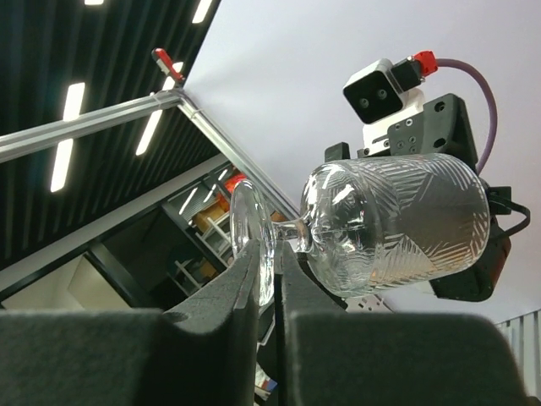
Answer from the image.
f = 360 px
The estimated depth of point (x=27, y=264) from the camera is 3.52m.
The estimated depth of point (x=146, y=219) from the camera is 4.60m.
The picture puts point (x=183, y=178) at a depth of 4.80m.
The nearer to the camera, of point (x=152, y=279) and point (x=308, y=244), is point (x=308, y=244).
